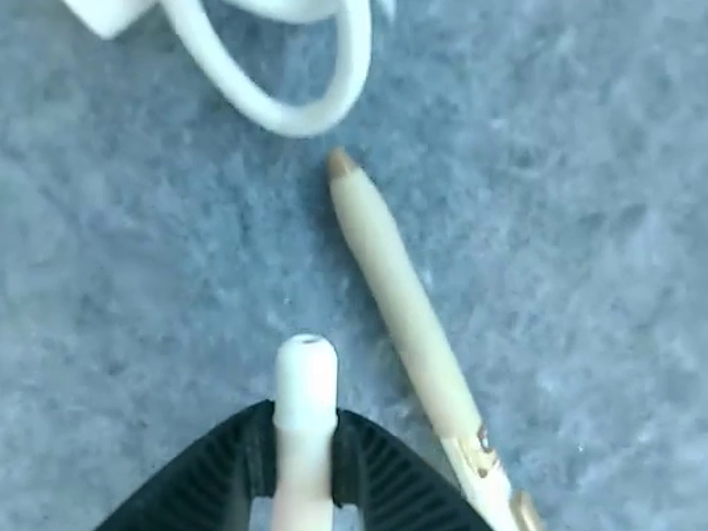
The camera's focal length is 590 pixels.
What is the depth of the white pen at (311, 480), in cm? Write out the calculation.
Physical size ≈ 1.1 cm
Edges: (277, 480), (331, 480)
Apparent size = 331 − 277 = 54 px
Depth = focal length × physical size / apparent size = 590 × 1.1 / 54 = 12.0 cm
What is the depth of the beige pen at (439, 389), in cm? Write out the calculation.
Physical size ≈ 1.1 cm
Edges: (419, 399), (464, 377)
Apparent size = √((464 − 419)² + (399 − 377)²) = 50 px
Depth = focal length × physical size / apparent size = 590 × 1.1 / 50 = 13.0 cm
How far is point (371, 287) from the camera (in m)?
0.132
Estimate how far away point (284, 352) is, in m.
0.119
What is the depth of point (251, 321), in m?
0.134
